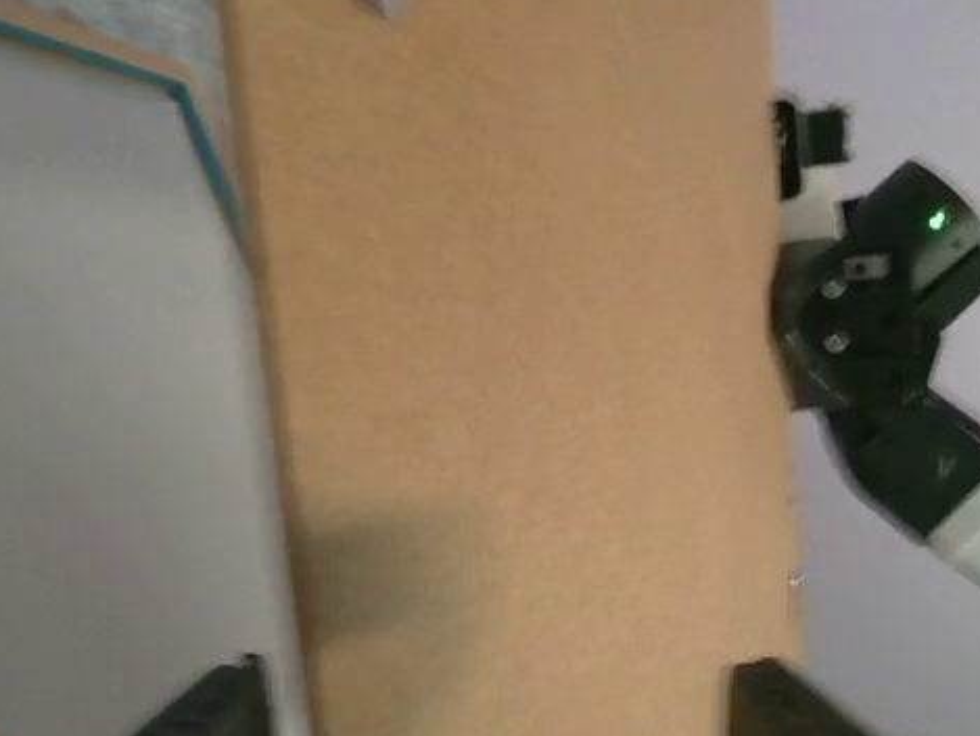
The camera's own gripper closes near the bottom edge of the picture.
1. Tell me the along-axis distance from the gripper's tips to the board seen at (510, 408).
53 mm
